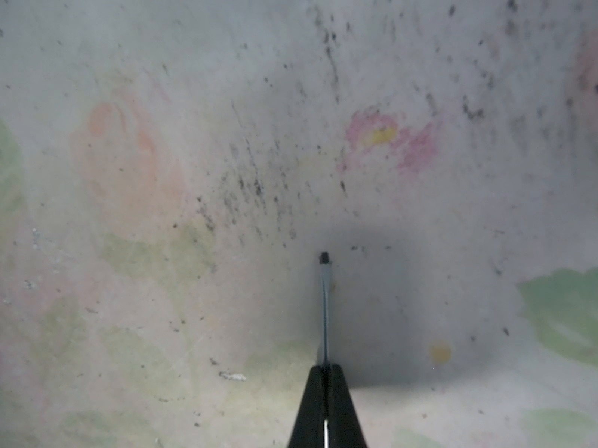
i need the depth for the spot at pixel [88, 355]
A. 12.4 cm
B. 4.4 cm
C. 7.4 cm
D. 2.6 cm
A.
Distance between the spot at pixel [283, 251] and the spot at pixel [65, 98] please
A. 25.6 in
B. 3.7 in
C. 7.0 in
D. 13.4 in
B.
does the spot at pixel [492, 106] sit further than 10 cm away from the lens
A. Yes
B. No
B.
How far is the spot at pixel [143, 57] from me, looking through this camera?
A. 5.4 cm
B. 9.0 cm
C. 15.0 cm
B.
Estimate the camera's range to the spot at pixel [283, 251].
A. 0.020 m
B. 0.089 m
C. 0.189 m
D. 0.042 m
B.
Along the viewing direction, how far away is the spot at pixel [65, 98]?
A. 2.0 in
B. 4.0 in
B.
